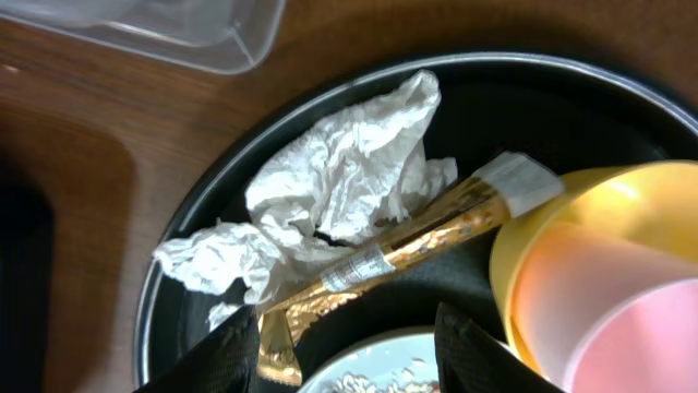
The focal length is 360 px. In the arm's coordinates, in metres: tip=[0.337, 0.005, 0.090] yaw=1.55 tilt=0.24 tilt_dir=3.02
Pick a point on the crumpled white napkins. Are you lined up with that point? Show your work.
Crumpled white napkins: at (349, 164)
Going straight down, the gripper lands at: (344, 237)
Error right in the image ≈ 0.002 m
Error up in the image ≈ 0.033 m
Image right, in the arm's axes = (cos(yaw), sin(yaw)) = (cos(1.55), sin(1.55)) = (0.021, 1.000)
Image up, in the arm's axes = (-sin(yaw), cos(yaw)) = (-1.000, 0.021)
Move = error right × image right + error up × image up = 0.002 × (0.021, 1.000) + 0.033 × (-1.000, 0.021) = (-0.033, 0.003) m
Target = tip + move = (0.337, 0.005) + (-0.033, 0.003) = (0.304, 0.008) m
Length of the move = √((-0.033)² + 0.003²) = 0.033 m
Lined up (within 0.02 m)? 0.033 ≥ 0.02, so no
